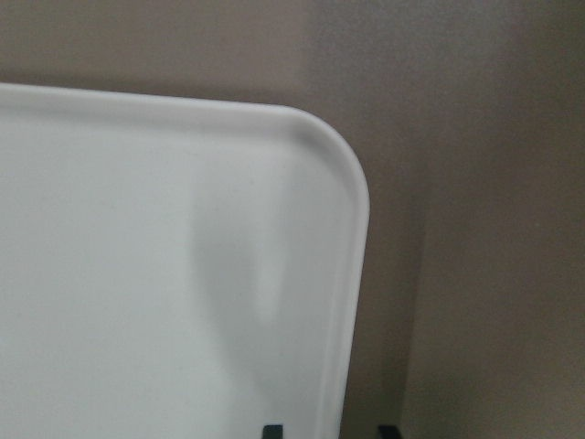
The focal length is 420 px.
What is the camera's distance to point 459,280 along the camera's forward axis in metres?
0.150

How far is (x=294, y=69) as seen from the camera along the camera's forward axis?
158 millimetres

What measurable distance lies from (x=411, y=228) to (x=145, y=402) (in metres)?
0.131

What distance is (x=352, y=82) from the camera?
6.07 inches

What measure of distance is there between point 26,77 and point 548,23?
0.205 metres

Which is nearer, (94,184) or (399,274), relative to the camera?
(399,274)

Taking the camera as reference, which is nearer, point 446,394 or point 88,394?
point 446,394

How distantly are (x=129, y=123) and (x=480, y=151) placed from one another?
13.5 cm

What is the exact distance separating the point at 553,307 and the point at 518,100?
0.072 meters

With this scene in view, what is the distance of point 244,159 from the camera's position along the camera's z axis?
0.163 metres

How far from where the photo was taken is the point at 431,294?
0.153 metres

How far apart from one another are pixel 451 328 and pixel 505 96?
8.3 cm

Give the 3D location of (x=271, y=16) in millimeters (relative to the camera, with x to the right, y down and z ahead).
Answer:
(-8, -76, 159)

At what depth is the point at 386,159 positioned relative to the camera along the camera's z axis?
0.153m

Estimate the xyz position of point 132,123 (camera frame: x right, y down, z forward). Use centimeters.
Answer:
(-6.5, -3.8, 17.2)

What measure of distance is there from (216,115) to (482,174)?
0.100 m

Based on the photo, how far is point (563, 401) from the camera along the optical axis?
146 mm

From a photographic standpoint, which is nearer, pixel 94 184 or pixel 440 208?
pixel 440 208

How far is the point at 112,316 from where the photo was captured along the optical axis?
0.178 m

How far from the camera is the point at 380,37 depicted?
0.151 meters

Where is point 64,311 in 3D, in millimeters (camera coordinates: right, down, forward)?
(-99, 40, 183)
